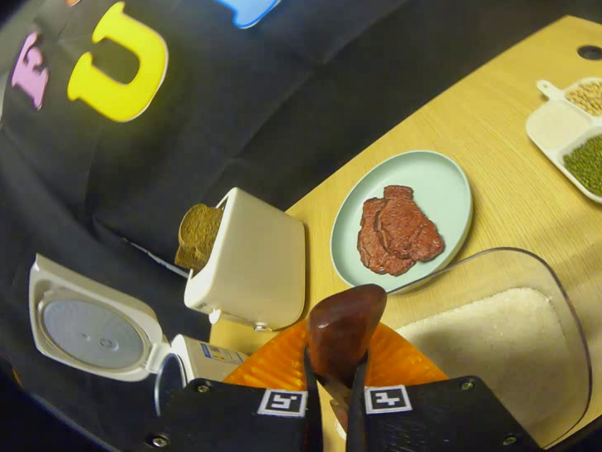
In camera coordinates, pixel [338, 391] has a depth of 10.0 cm.
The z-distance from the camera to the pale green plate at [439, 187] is 30.2 cm.
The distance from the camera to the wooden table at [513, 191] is 21.9 cm.
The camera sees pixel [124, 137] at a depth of 51.6 cm.
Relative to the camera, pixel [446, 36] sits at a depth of 31.2 cm.
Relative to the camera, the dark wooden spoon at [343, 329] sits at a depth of 8.3 cm.
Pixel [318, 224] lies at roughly 50.4 cm from the camera.
